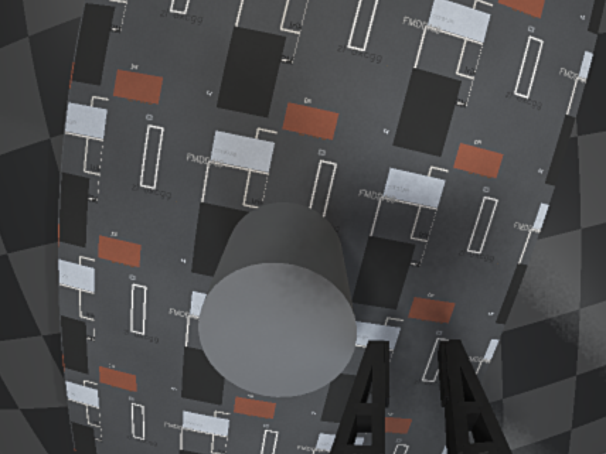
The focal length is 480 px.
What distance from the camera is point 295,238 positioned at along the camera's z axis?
0.411 feet

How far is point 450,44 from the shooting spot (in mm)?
137

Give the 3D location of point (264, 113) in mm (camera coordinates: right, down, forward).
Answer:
(-12, -35, 145)

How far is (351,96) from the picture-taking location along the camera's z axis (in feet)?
0.470

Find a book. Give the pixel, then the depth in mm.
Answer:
(323, 105), 144 mm

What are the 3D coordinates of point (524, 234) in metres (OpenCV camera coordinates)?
(0.078, 0.003, 0.158)

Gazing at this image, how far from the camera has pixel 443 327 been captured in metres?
0.170

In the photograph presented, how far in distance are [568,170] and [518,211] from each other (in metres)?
0.040

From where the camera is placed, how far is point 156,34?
137 millimetres

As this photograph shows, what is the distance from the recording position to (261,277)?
0.362 feet

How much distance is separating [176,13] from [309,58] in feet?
0.145

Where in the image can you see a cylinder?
(279,304)

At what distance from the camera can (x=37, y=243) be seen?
0.184m

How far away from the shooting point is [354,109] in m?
0.145
